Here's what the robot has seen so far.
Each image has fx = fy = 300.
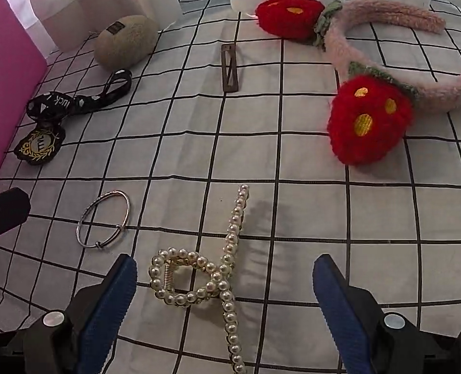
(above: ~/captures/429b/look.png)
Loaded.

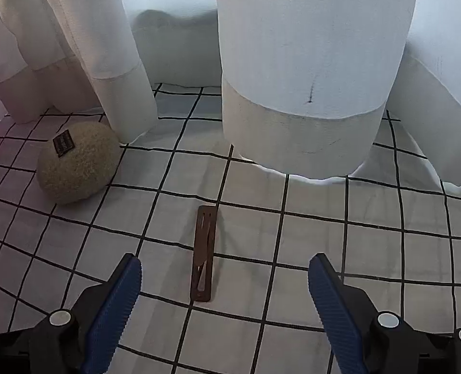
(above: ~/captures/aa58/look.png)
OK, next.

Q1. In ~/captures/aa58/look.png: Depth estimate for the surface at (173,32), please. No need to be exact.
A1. Around 24 cm.

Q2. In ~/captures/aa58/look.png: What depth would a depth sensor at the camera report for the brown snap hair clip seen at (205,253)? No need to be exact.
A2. Around 20 cm.

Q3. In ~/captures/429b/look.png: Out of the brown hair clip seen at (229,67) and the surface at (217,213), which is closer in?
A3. The surface at (217,213).

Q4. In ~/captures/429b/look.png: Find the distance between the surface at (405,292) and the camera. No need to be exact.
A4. Around 15 cm.

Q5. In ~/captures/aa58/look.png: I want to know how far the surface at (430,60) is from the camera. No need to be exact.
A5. Around 18 cm.

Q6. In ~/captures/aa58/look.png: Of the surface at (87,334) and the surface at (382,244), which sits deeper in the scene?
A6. The surface at (382,244).

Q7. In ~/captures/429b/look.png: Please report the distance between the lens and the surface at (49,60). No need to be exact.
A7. Around 37 cm.

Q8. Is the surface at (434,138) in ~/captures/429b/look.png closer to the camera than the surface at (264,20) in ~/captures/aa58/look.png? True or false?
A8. False.

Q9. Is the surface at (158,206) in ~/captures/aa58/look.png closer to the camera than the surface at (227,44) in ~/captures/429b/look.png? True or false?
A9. True.

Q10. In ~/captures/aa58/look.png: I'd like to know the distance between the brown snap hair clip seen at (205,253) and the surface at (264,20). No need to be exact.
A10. Around 15 cm.

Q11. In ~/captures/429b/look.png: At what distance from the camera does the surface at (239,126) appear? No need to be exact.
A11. Around 23 cm.

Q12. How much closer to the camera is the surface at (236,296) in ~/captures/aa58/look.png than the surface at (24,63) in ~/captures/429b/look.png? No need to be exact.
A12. 13 cm.

